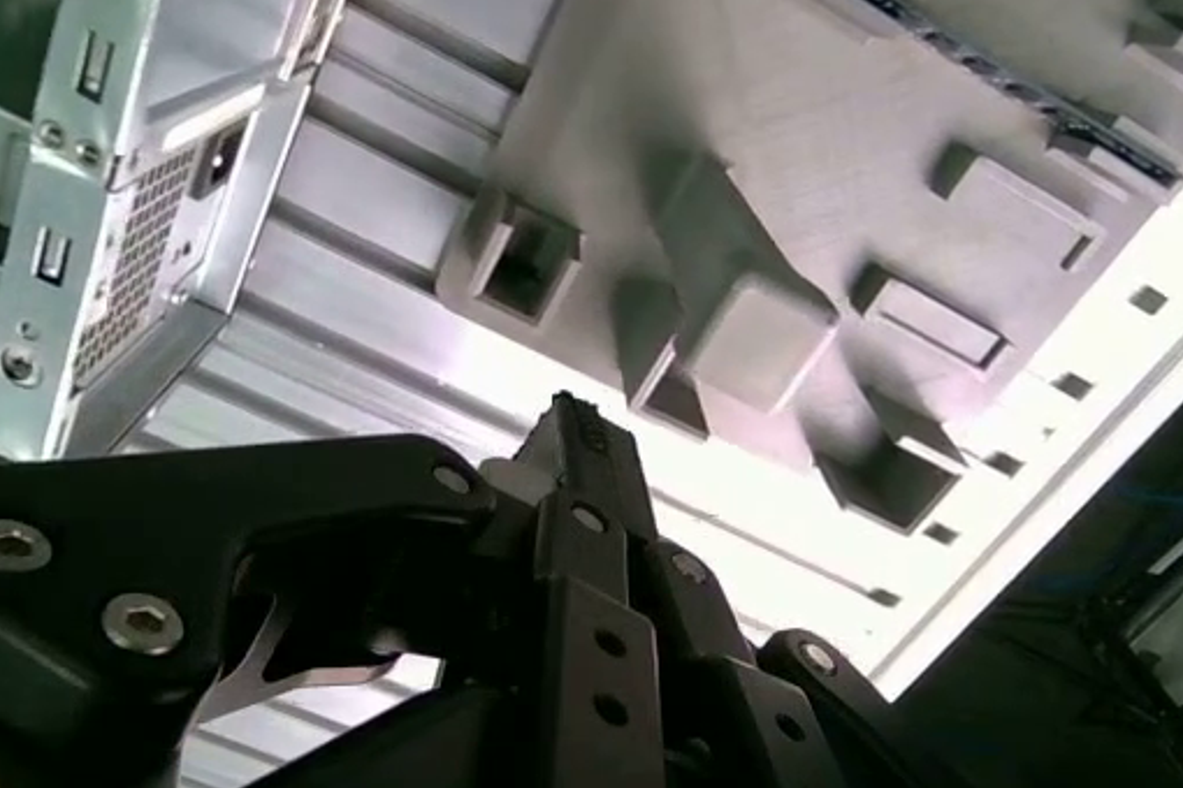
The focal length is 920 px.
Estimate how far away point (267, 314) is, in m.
0.361
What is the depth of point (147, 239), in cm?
25.4
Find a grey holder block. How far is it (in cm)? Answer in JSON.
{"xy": [894, 485], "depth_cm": 36.7}
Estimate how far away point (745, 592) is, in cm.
42.3
